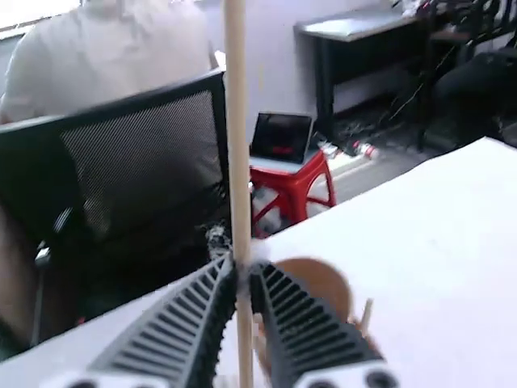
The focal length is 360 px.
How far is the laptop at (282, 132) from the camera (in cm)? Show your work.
True size ~ 17.4 cm
Edges: (278, 160), (285, 114)
Size in the image = sqrt((285 - 278)**2 + (160 - 114)**2) = 47 px
Depth = focal length * true size / size in the image = 360 * 17.4 / 47 = 133.3 cm
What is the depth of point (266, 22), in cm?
201.3
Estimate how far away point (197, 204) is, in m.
0.833
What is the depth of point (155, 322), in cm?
9.3
